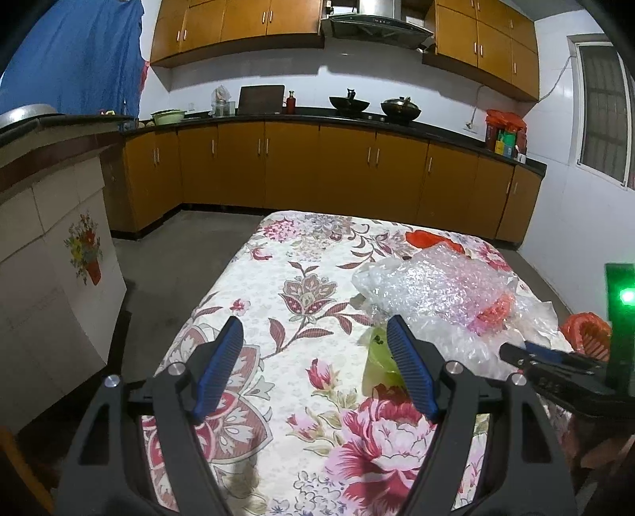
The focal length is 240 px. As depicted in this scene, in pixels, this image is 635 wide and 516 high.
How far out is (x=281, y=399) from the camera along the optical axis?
0.597 feet

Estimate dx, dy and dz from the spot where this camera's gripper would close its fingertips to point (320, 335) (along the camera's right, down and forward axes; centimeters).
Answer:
(0.5, 4.7, 12.1)

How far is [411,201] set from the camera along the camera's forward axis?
1.648 metres

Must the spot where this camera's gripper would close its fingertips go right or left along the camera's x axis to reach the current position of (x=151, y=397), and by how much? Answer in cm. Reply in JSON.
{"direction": "left", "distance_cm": 5.4}

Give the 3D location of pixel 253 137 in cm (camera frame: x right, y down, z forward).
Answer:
(-44.4, -85.8, 153.5)

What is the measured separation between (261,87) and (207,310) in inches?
87.48

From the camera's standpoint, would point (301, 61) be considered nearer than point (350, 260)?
No

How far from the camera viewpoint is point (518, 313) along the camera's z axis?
0.274 m

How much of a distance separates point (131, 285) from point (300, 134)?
1403mm

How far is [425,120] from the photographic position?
5.844 feet

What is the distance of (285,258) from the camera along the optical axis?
0.382m

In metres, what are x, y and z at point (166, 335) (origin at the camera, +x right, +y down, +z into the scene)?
(-0.591, 0.302, 0.799)

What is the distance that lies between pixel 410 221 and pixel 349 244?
1.472 meters

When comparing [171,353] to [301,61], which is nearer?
[171,353]

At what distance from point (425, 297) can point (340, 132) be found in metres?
1.530

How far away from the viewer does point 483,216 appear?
161.2 centimetres

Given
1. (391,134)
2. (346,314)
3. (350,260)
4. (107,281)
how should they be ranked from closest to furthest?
(346,314), (350,260), (107,281), (391,134)

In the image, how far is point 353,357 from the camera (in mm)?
229

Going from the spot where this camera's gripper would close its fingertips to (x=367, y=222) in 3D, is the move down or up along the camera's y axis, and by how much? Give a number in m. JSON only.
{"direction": "up", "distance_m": 0.114}

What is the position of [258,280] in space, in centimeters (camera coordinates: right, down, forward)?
(-7.9, 2.9, 32.8)

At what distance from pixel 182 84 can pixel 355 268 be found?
2721mm

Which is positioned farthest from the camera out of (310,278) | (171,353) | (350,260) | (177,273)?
(177,273)

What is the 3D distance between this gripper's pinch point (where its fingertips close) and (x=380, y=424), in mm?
121

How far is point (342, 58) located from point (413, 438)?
7.860ft

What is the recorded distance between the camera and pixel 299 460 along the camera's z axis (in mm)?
135

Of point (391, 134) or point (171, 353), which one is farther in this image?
point (391, 134)

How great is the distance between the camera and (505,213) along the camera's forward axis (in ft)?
5.118
